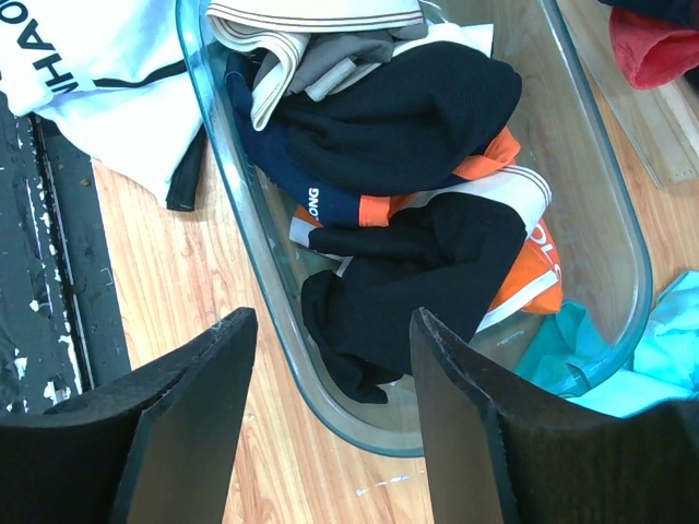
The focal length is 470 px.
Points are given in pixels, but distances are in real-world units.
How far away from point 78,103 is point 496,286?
32.4 centimetres

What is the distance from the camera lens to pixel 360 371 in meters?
0.303

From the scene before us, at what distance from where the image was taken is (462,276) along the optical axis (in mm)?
270

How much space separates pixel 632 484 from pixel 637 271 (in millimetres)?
322

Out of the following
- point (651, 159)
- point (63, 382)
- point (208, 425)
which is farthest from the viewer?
point (651, 159)

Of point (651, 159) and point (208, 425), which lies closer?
point (208, 425)

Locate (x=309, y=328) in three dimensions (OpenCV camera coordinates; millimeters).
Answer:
(-25, 42, 298)

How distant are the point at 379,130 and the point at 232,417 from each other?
0.210 meters

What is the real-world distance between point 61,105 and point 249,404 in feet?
0.863

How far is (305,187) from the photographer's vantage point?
0.301 metres

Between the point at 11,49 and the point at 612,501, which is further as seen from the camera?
the point at 11,49

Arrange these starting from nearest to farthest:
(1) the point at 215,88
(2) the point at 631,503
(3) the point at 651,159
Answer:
(2) the point at 631,503
(1) the point at 215,88
(3) the point at 651,159

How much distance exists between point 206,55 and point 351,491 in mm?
326

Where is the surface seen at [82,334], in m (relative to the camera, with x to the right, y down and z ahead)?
(-0.200, 0.054, 0.352)

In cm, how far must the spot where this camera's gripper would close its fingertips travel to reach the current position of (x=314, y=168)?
16.2

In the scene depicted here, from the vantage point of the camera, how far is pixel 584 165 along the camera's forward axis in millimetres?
332

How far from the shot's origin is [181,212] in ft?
1.184

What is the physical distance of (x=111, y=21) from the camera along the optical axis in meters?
0.313

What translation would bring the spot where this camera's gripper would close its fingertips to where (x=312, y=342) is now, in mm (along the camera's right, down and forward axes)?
(-18, 32, 149)

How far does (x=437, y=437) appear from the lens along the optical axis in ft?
0.345

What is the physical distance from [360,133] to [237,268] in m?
0.146

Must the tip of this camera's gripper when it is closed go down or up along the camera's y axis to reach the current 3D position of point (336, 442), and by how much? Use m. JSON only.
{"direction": "down", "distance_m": 0.120}

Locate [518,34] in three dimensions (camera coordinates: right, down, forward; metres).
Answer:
(0.127, -0.171, 0.348)

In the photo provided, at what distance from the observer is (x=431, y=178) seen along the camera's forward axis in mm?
270

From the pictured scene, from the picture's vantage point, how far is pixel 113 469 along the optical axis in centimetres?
6.2

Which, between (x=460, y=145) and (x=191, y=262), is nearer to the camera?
(x=460, y=145)

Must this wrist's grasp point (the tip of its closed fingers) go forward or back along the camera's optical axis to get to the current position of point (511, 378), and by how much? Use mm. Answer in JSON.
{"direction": "back", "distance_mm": 58}
